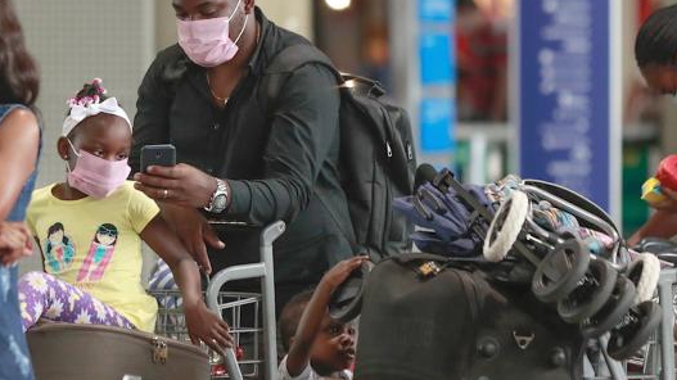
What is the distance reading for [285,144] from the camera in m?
12.1

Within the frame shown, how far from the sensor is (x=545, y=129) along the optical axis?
2658cm

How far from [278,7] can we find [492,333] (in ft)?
57.7

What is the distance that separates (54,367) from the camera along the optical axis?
11.3 m

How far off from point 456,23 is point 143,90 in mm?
25411

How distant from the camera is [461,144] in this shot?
1209 inches

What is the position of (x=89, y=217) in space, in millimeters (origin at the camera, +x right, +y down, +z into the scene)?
(-739, 82, 12823)

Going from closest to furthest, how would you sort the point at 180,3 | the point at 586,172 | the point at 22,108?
the point at 22,108, the point at 180,3, the point at 586,172

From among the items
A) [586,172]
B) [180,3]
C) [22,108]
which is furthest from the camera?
[586,172]

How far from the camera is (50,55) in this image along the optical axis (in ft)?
85.1

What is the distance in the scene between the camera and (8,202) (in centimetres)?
954

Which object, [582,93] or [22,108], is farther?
[582,93]

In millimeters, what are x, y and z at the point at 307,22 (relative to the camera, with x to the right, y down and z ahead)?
(-203, -1105, 28529)

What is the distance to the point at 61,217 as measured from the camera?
12893 millimetres

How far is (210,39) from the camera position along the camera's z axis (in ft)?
40.3

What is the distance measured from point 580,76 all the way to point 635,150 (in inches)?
128

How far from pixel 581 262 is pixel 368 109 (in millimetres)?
2850

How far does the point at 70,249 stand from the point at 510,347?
292cm

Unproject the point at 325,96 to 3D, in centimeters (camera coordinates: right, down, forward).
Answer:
(-4, -27, 1232)

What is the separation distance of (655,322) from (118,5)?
52.0ft

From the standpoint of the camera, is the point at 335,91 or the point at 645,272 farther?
the point at 335,91

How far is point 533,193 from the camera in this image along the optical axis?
10.9 metres

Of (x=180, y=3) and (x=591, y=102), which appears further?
(x=591, y=102)
